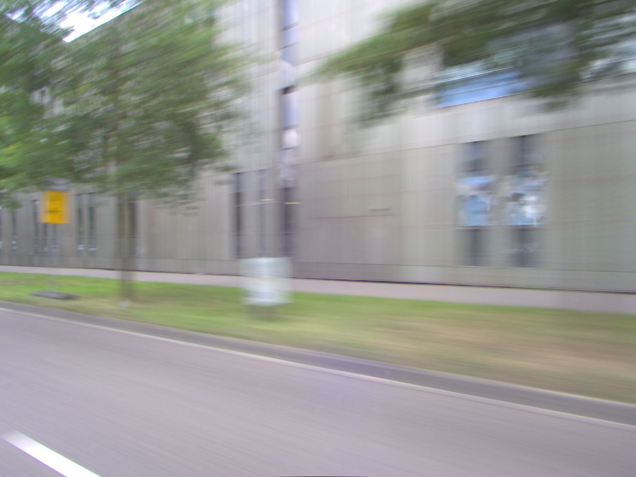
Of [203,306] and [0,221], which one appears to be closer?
[203,306]

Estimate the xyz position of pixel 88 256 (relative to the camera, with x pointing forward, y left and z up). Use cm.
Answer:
(2384, 1401, -104)

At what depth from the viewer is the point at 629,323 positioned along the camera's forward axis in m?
6.78

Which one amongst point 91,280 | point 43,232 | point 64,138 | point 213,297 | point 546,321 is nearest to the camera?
point 546,321

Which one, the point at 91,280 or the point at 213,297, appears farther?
the point at 91,280

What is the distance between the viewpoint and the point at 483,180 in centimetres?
1189

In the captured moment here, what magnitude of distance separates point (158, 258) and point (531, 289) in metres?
17.0

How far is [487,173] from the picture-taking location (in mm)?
11924

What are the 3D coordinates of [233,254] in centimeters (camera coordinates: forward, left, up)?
(1729, 375, -67)

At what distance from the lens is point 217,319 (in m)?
7.71

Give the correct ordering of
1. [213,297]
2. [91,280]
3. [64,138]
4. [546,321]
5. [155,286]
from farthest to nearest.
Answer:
[91,280] > [155,286] > [213,297] > [64,138] > [546,321]

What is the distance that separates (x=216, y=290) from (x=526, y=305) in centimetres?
863

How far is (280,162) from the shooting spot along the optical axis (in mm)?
15995

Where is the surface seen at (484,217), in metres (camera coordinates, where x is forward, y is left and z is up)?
(11.97, -5.12, 0.62)

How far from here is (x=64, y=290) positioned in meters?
12.3

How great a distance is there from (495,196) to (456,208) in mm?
1164

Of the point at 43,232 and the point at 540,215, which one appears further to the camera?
the point at 43,232

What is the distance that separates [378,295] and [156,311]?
5650 mm

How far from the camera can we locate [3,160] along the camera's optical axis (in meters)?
11.2

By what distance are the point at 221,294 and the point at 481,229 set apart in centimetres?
801

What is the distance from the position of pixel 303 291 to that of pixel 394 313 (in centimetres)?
349

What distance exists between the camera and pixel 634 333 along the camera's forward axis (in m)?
6.09

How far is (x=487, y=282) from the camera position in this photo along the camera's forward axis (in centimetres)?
1168
